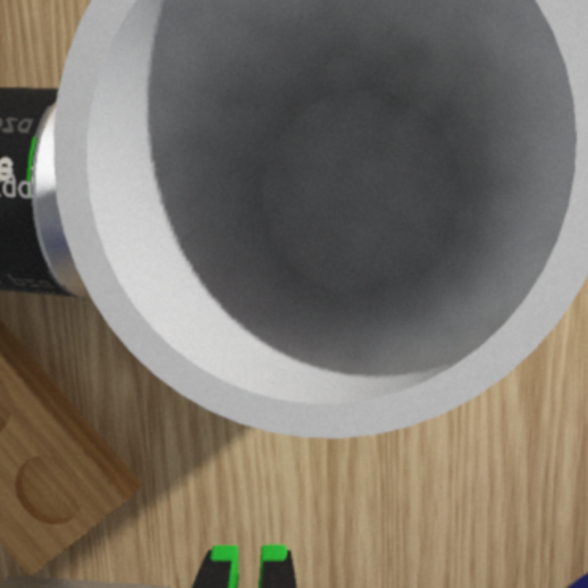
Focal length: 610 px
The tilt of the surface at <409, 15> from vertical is 1°.
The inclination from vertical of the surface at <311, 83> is 4°.
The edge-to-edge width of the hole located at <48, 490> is 2.4 centimeters.
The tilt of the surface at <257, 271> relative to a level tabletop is 87°.
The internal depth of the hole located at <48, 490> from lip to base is 0.4 centimeters.
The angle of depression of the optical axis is 78°.
